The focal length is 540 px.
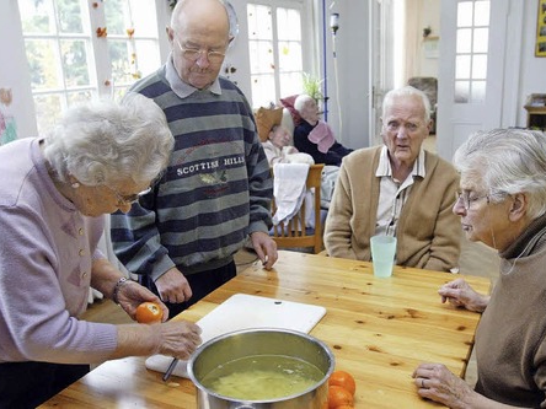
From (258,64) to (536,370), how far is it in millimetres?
4308

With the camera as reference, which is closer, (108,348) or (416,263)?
(108,348)

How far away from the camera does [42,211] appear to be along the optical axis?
0.99 m

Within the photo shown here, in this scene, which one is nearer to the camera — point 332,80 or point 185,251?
point 185,251

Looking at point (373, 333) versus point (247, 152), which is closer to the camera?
point (373, 333)

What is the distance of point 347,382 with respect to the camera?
0.95m

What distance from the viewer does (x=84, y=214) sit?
1108 mm

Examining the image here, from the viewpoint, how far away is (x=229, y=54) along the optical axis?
4.36 m

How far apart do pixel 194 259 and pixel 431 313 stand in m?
0.68

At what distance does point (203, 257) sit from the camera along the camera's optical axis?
1.59 meters

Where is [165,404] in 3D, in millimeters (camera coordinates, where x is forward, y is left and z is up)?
(972, 194, -362)

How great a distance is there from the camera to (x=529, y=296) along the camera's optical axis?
99 centimetres

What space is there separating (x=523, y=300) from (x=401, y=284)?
487mm

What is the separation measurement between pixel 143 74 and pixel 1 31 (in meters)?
1.13

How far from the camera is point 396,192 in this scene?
1845 mm

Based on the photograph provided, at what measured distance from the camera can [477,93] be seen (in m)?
5.52

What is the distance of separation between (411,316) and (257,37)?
4.02m

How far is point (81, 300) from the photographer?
119cm

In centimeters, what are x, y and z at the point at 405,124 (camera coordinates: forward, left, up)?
(181, -45, 27)

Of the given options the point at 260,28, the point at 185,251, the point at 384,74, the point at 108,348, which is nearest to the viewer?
the point at 108,348

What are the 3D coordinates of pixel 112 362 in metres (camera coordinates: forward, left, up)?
(1.12, 0.33, -0.33)

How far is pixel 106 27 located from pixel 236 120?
1.97 metres

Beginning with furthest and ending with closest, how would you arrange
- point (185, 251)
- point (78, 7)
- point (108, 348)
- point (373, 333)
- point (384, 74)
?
point (384, 74)
point (78, 7)
point (185, 251)
point (373, 333)
point (108, 348)
